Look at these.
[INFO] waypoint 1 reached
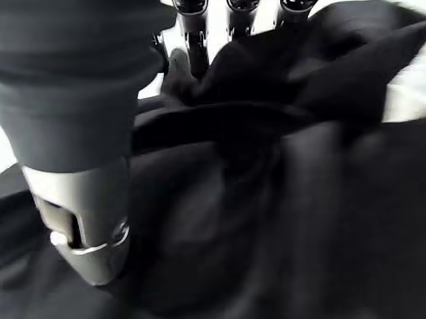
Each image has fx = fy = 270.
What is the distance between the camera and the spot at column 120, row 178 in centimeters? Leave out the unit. 7.0
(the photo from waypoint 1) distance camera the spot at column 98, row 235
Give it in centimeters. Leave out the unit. 7.4
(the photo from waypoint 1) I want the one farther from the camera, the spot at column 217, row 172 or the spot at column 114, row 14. spot at column 217, row 172
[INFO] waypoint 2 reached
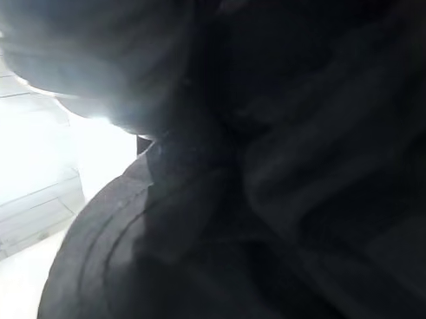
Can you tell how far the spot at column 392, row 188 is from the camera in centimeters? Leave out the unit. 6.7
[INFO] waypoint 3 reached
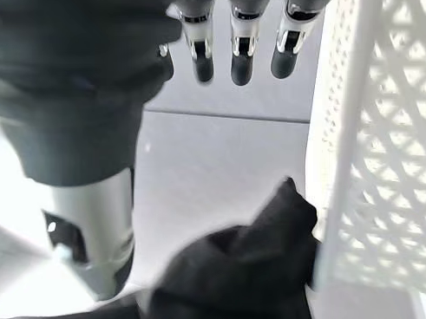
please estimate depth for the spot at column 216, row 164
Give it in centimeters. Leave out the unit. 73.7
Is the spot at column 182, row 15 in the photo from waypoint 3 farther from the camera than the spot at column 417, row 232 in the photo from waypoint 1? Yes
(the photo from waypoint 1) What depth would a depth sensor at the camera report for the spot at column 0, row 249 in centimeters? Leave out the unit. 10.9
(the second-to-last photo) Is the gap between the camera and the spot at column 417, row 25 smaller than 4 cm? No
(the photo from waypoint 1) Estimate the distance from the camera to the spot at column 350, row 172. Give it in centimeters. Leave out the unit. 10.3
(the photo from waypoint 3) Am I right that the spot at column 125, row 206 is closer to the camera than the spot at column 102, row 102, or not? No
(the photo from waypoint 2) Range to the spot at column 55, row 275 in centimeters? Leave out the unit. 6.5
